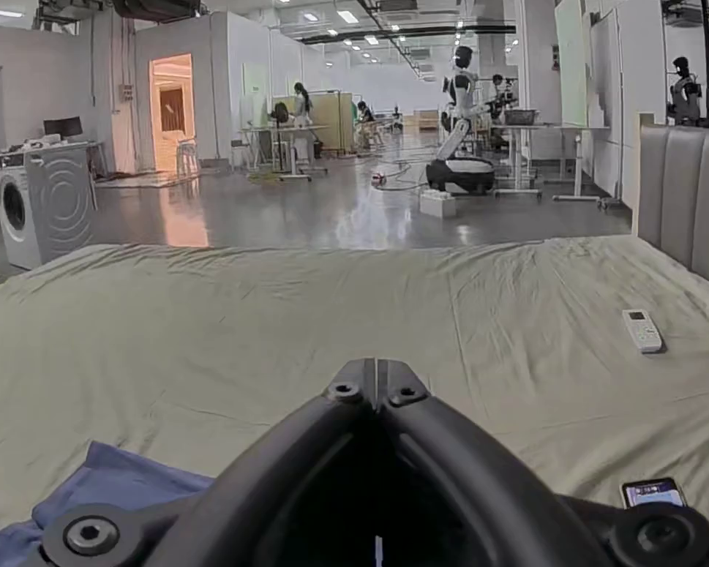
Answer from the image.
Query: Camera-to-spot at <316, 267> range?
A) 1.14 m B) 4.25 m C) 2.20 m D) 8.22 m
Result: A
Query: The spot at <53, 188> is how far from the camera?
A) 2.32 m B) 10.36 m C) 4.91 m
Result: A
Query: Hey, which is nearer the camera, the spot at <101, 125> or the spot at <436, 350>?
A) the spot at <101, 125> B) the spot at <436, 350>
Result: B
